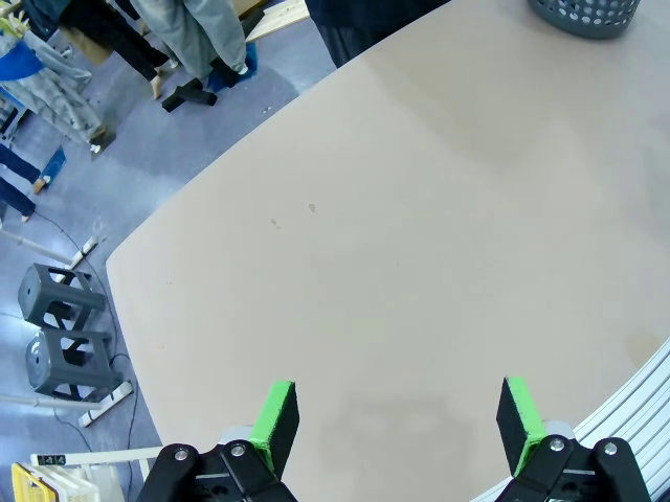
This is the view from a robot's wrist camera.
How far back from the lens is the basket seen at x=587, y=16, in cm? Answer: Close to 38.2 centimeters.
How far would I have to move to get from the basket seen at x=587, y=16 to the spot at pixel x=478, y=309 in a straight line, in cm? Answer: approx 46.4 centimeters
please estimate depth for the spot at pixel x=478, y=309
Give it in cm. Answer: Roughly 38.5 centimeters from the viewpoint.
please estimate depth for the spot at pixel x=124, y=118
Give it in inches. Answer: 82.8 inches, roughly.
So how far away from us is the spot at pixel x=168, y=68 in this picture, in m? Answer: About 2.032 meters from the camera.
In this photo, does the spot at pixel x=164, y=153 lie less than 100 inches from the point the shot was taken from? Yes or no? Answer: yes
